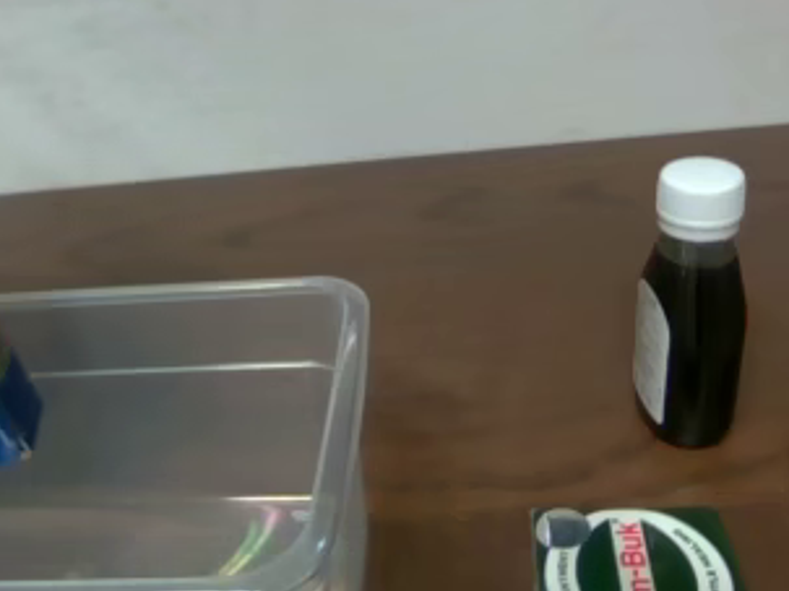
[request] 1 inch wide hole, the bottle pass or not
[reply] no
[request] What is the true 3D distance from the bottle at pixel (688, 321) to the container at pixel (167, 542) in inches?
[reply] Roughly 8.4 inches.
[request] Can you tell how far the container at pixel (167, 542) is from the camera in inches?
[reply] Its depth is about 12.8 inches.
